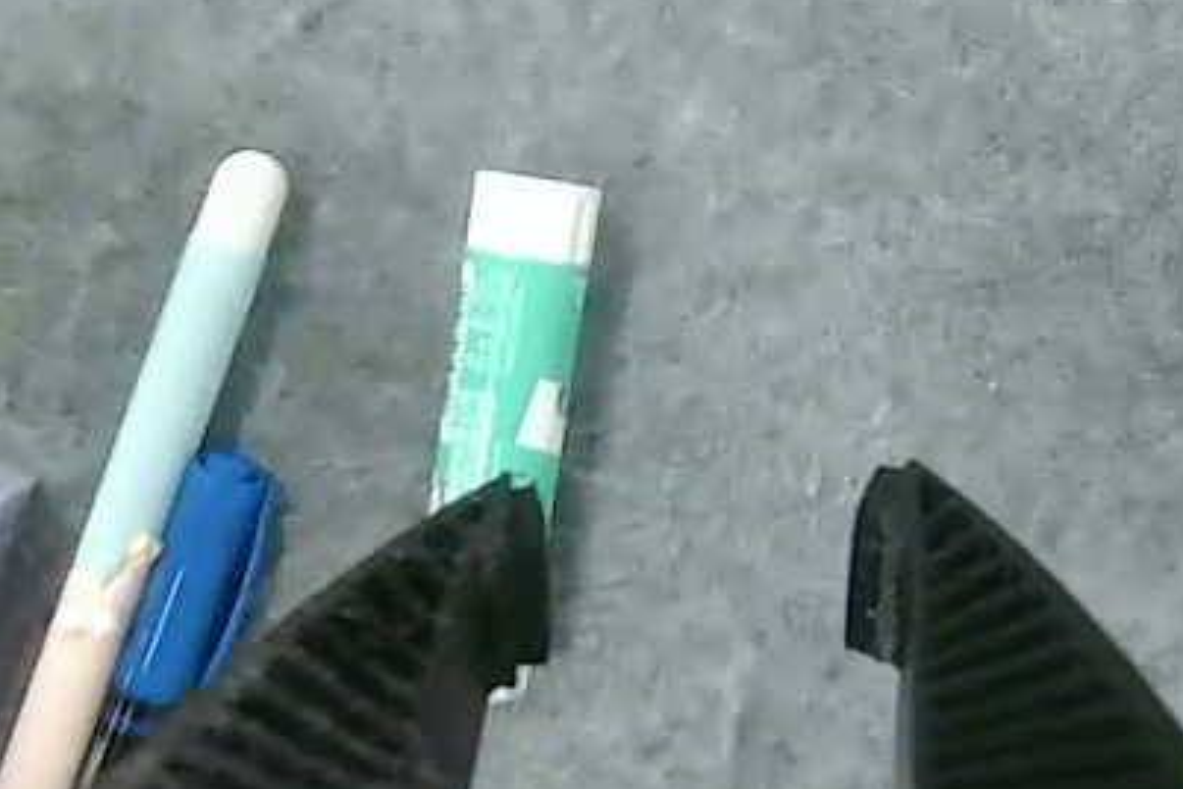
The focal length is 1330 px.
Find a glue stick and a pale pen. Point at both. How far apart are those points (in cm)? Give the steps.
Glue stick: at (513, 360), depth ≈ 19.9 cm
Pale pen: at (160, 451), depth ≈ 20.5 cm
Difference in the image plane ≈ 5.6 cm
Depth difference = 20.5 − 19.9 = 0.6 cm
Distance = √(difference in the image plane² + depth difference²) = √(5.6² + 0.6²) = 5.6 cm
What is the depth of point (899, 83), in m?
0.213
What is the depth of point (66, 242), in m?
0.212
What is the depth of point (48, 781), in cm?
21.1
